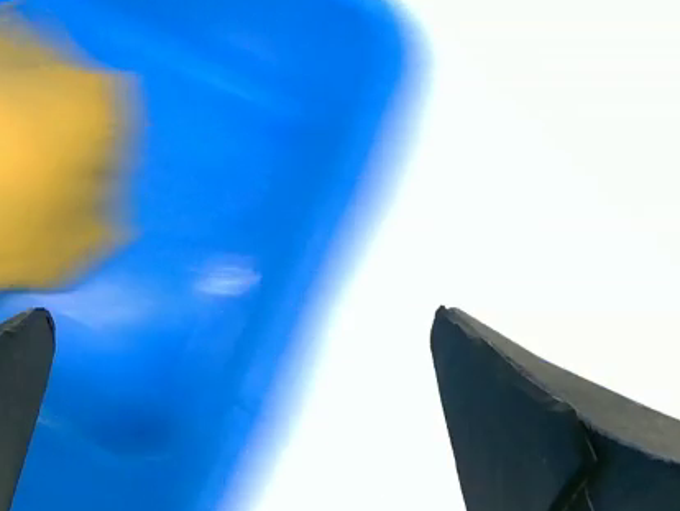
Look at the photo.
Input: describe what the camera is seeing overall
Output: Two dark gripper fingers come in from the lower left and lower right. Behind them is a glossy blue plastic container, out of focus, with a blurry yellow-orange object at the left edge. The right side of the view is a plain, very bright white surface.
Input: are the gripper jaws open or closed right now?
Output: The jaws are open, with a wide gap between them.
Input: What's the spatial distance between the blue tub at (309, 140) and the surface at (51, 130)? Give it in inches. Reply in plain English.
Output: Roughly 6.2 in.
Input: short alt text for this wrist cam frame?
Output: Blurry gripper view over a blue container
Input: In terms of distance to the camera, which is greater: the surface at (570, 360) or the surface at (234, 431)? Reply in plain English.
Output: It would be the surface at (570, 360).
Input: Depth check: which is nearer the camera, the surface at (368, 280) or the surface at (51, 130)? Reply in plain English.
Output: The surface at (51, 130) is closest.
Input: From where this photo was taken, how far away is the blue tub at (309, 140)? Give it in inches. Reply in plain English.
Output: About 16.2 in from the camera.
